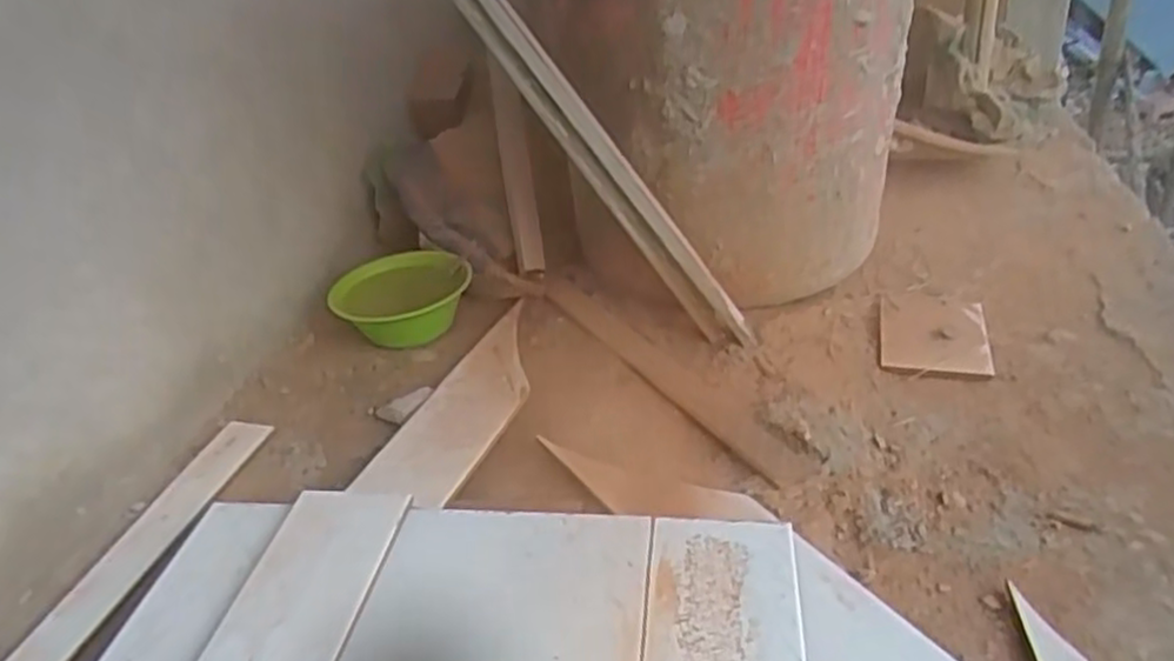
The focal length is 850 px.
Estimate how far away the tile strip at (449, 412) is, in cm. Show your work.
Endpoints: (523, 302), (353, 493)
True size ≈ 26.5 cm
Size in the image = √((523 − 353)² + (493 − 302)²) = 256 px
Depth = focal length × true size / size in the image = 850 × 26.5 / 256 = 88.0 cm
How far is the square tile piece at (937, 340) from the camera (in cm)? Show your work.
Endpoints: (879, 331), (988, 338)
True size ≈ 12.0 cm
Size in the image = √((988 − 879)² + (338 − 331)²) = 109 px
Depth = focal length × true size / size in the image = 850 × 12.0 / 109 = 93.6 cm
